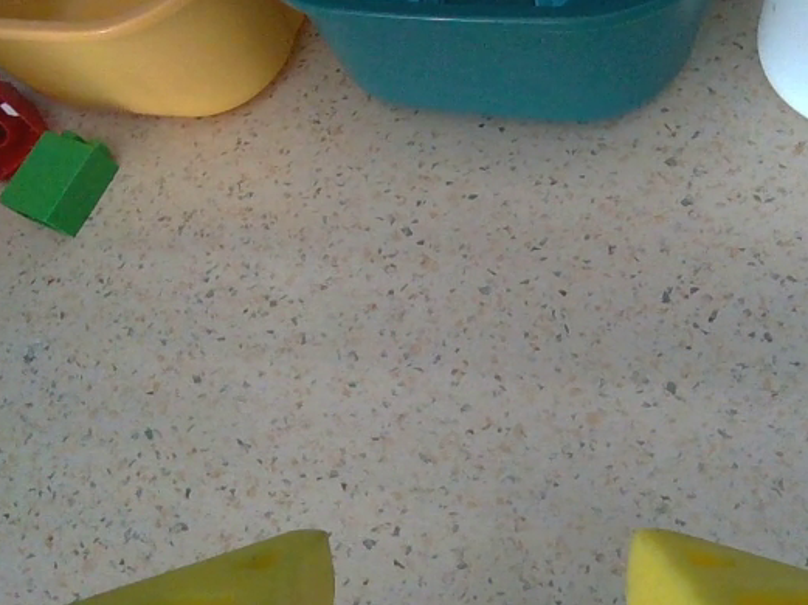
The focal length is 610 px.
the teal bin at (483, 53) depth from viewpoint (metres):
0.189
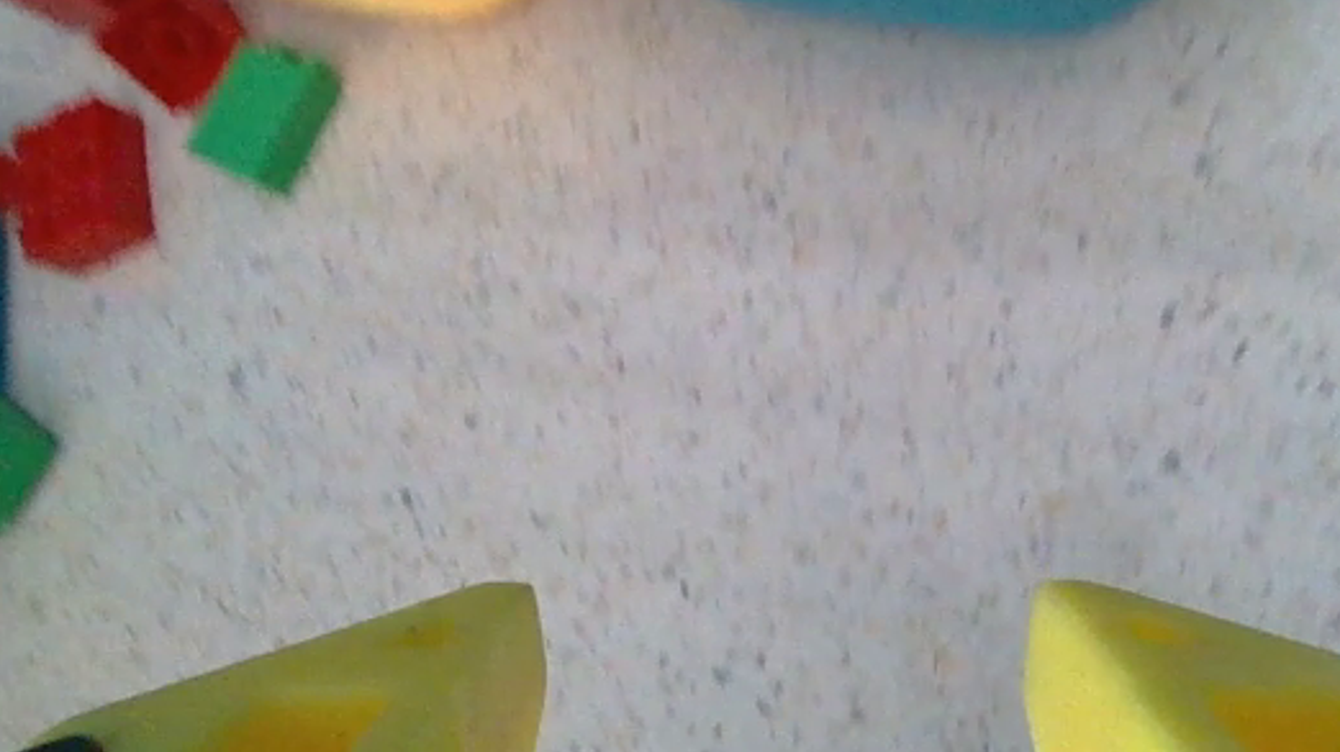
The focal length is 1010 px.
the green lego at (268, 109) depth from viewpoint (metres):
0.296
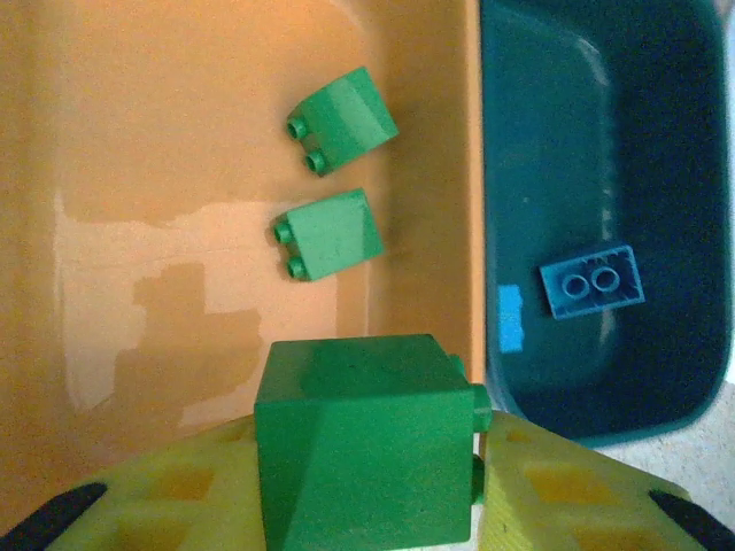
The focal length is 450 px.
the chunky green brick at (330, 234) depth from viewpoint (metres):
0.194
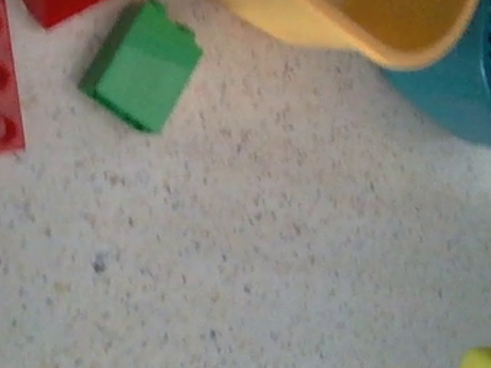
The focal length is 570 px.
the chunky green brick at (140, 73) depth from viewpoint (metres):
0.204
